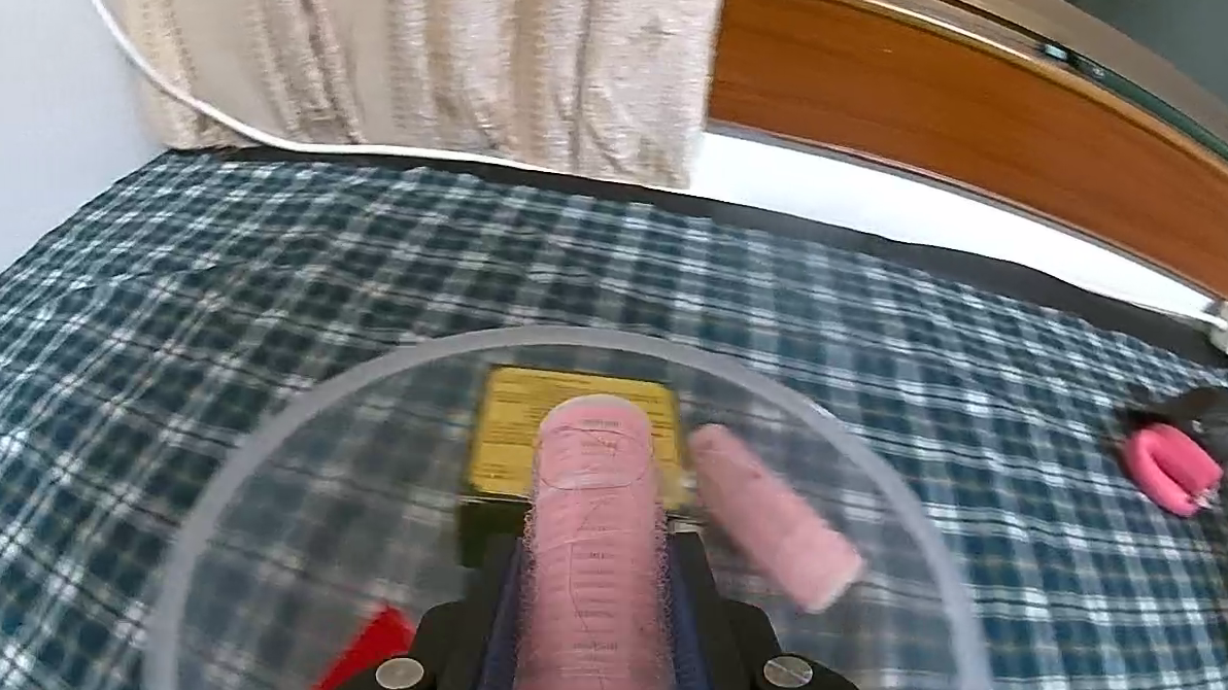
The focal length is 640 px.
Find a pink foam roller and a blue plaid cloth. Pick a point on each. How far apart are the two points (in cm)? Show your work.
Pink foam roller: pixel (749, 501), depth ≈ 19.2 cm
Blue plaid cloth: pixel (308, 254), depth ≈ 31.0 cm
Gap in the image plane ≈ 23.0 cm
Depth gap = 31.0 - 19.2 = 11.8 cm
Distance = √(gap in the image plane² + depth gap²) = √(23.0² + 11.8²) = 25.9 cm
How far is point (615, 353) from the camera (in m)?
0.226
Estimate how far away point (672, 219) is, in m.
0.388
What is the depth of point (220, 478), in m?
0.162
